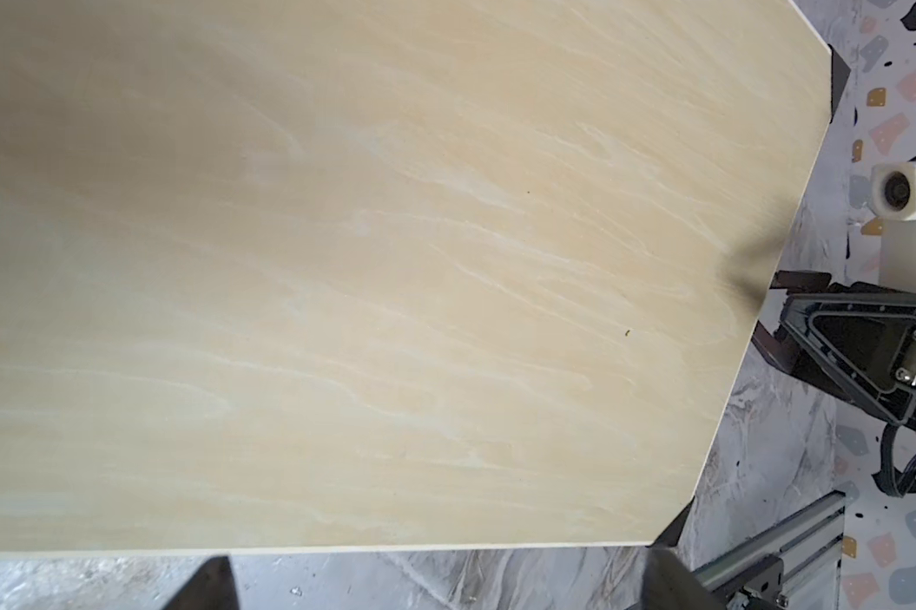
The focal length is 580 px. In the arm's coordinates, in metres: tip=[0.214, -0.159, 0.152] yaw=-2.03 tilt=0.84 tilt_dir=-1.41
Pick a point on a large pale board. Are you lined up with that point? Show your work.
Large pale board: at (225, 87)
Spot straight below the gripper: (246, 444)
Gap right in the image ≈ -0.009 m
Gap up in the image ≈ 0.085 m
Image right, in the arm's axes = (cos(yaw), sin(yaw)) = (cos(-2.03), sin(-2.03)) = (-0.443, -0.896)
Image up, in the arm's axes = (-sin(yaw), cos(yaw)) = (0.896, -0.443)
Move = gap right · image right + gap up · image up = -0.009 · (-0.443, -0.896) + 0.085 · (0.896, -0.443) = (0.080, -0.030) m
Goal = tip + move = (0.214, -0.159) + (0.080, -0.030) = (0.294, -0.189) m
Length of the move = √(0.080² + (-0.030)²) = 0.085 m
Lined up (within 0.02 m)? 0.085 ≥ 0.02, so no
